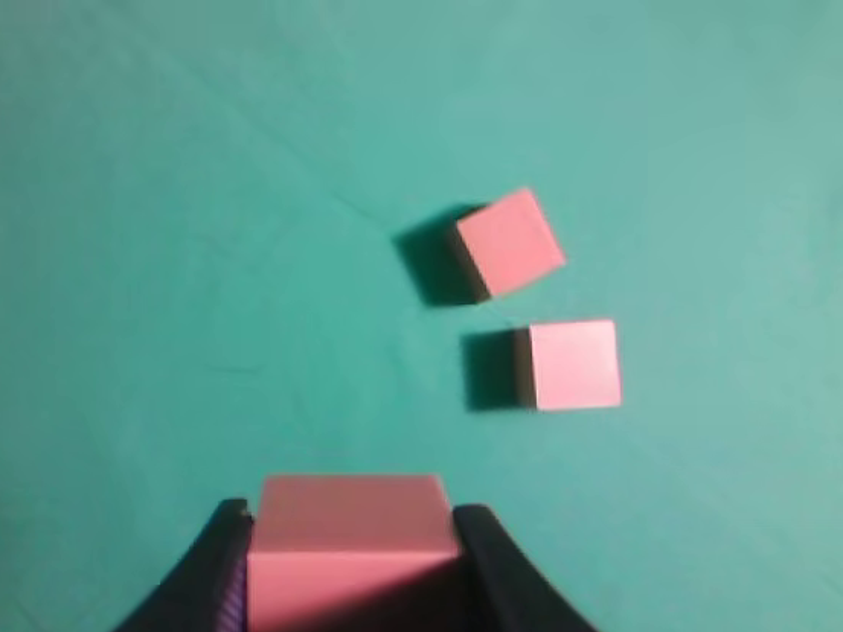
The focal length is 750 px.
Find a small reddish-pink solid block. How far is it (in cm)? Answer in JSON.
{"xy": [509, 247], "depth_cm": 26.9}
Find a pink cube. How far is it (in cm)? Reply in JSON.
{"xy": [566, 358], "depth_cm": 26.9}
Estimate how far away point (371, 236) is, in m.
0.298
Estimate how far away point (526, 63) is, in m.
0.300
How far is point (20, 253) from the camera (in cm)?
29.4
